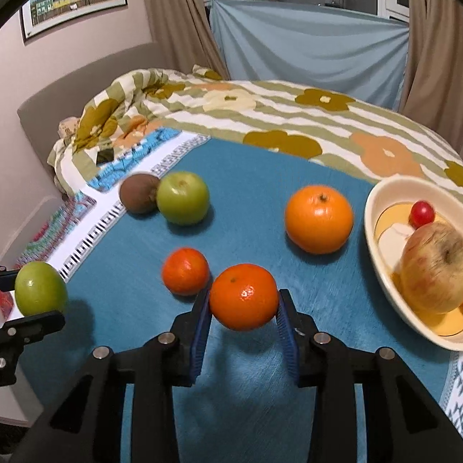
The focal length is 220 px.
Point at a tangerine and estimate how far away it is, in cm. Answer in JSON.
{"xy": [243, 296], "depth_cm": 9.9}
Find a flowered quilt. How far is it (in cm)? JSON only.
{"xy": [277, 106], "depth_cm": 82.8}
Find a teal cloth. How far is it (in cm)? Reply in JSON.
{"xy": [256, 181], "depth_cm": 25.4}
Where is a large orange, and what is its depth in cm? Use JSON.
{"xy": [319, 219], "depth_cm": 16.0}
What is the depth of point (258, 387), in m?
0.130
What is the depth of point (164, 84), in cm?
103.3
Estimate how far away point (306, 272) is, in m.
0.181
